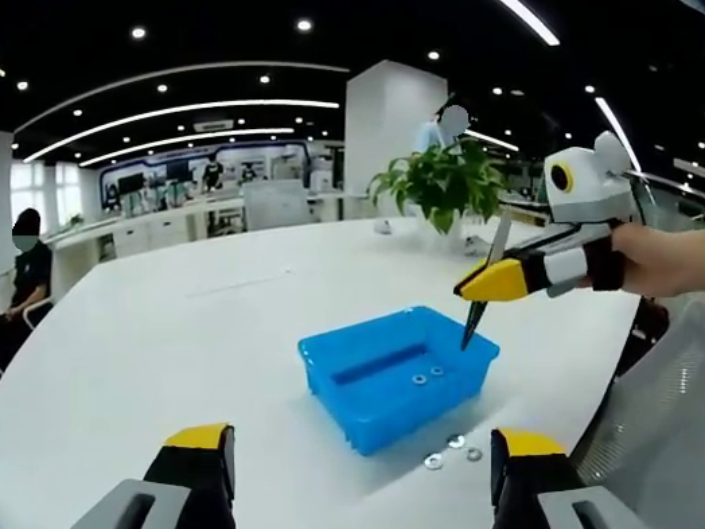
- How far do you reckon the loose washers near (459,444) is from the container near (377,392)? A rough figure will do. Answer in a sentence.
- Taking depth into account, the loose washers near (459,444) and the container near (377,392) are 10 cm apart.
- Depth order question: does the loose washers near (459,444) come after the container near (377,392) going away from the camera?
- No
- Along the viewing direction, how far away is the point at (505,96)? A rough figure will do. Answer in a sentence.
- The distance from the camera to the point at (505,96) is 321 cm.
- In this picture, how far from the camera is the point at (252,158)? A rough figure will do. Answer in a sentence.
- The point at (252,158) sits 470 cm from the camera.
